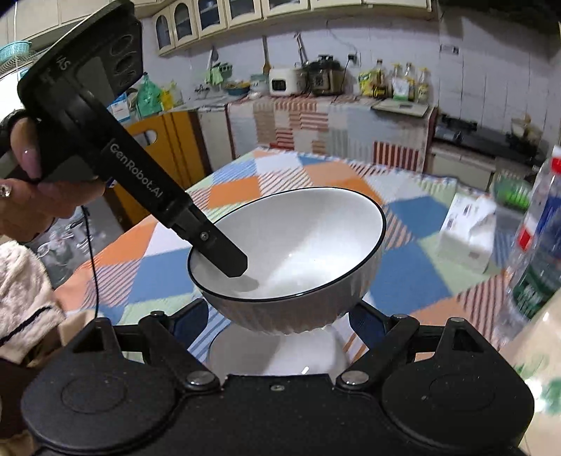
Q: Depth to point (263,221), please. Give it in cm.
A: 19 cm
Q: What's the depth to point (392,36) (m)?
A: 1.10 m
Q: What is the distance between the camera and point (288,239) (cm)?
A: 18 cm
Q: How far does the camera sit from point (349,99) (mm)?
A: 1328 mm
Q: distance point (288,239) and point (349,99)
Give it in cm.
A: 148 cm
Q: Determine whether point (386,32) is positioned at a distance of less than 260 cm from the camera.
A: yes
